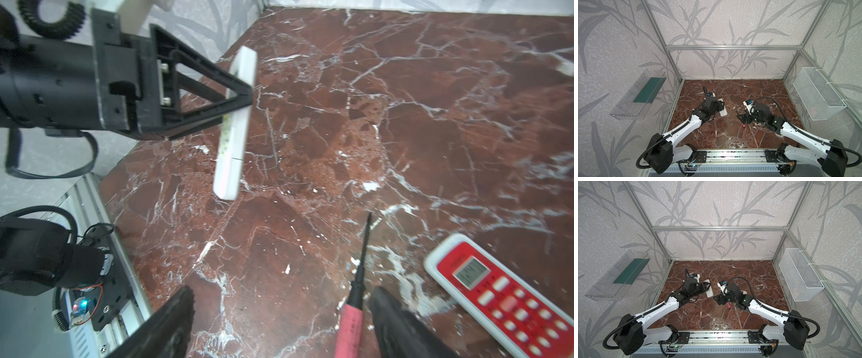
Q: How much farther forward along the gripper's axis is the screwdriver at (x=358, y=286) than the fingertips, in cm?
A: 9.1
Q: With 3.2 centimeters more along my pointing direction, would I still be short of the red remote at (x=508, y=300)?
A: yes
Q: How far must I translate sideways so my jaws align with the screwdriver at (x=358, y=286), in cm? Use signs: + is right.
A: +9.0
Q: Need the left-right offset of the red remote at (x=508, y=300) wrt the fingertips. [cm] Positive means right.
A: +20.9
